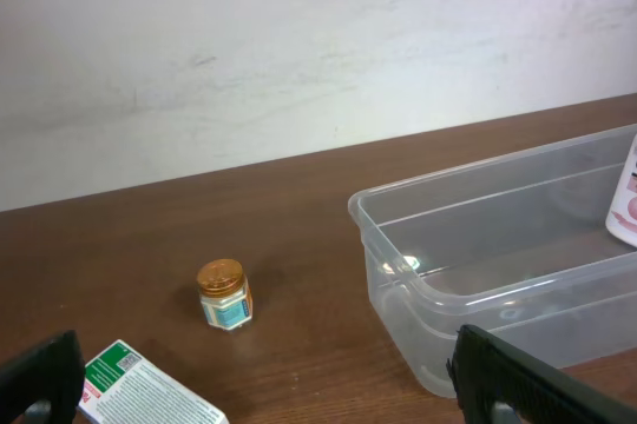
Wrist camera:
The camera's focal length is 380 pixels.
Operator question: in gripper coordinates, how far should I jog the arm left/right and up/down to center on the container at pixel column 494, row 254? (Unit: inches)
right 8.2 and down 4.7

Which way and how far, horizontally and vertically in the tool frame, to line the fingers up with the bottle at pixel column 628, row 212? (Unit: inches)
right 11.9 and down 2.7

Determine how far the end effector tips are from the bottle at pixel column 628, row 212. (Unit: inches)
15.0

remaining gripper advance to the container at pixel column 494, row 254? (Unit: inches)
9.2

